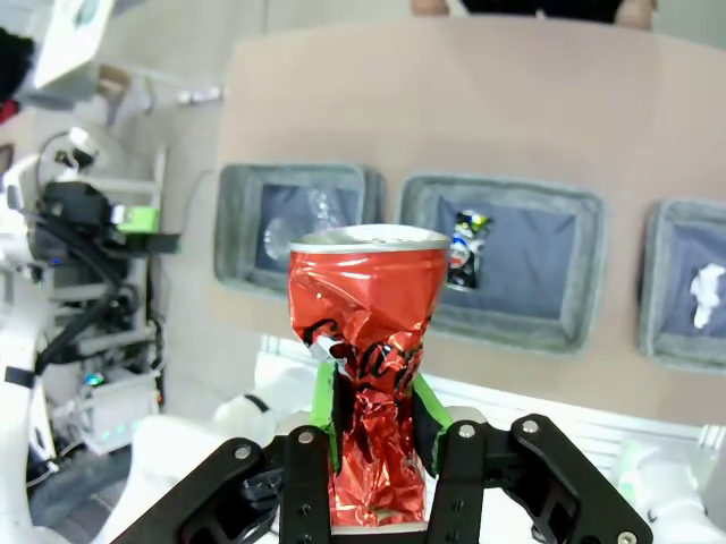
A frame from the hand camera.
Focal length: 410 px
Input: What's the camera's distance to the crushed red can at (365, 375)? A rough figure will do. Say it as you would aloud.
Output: One hundred thirty-three millimetres.
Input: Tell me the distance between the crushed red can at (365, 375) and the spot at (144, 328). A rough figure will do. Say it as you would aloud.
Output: Two thousand three hundred seventy-six millimetres.
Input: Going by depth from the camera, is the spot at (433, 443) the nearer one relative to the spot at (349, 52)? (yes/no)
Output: Yes.
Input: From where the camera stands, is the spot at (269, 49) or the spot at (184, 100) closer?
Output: The spot at (269, 49).
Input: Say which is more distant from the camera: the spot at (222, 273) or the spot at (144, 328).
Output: The spot at (144, 328).
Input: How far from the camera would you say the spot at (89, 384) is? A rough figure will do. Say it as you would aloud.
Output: One thousand nine hundred eighty-five millimetres.
